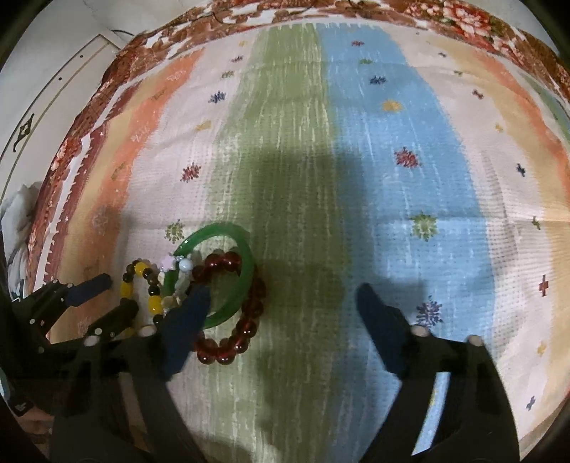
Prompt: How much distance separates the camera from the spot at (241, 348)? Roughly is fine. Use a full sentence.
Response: The spot at (241, 348) has a depth from the camera of 122 mm.

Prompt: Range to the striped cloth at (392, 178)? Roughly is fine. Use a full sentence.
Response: The range from the camera to the striped cloth at (392, 178) is 145 mm.

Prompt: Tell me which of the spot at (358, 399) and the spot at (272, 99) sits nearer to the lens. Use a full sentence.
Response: In the depth comparison of the spot at (358, 399) and the spot at (272, 99), the closer one is the spot at (358, 399).

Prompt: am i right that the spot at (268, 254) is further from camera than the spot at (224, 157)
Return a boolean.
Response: False

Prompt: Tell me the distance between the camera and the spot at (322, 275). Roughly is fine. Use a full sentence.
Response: Measured from the camera, the spot at (322, 275) is 133 mm away.

